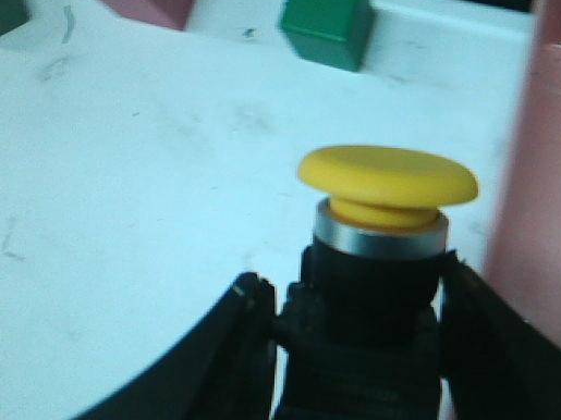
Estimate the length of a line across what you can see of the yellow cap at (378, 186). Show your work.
Actual span ≈ 3.3 cm
Edge pixels: (309, 184), (477, 191)
Apparent span = √((477 - 309)² + (191 - 184)²) = 168 px
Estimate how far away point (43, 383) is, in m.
0.366
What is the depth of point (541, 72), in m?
0.357
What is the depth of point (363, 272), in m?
0.100
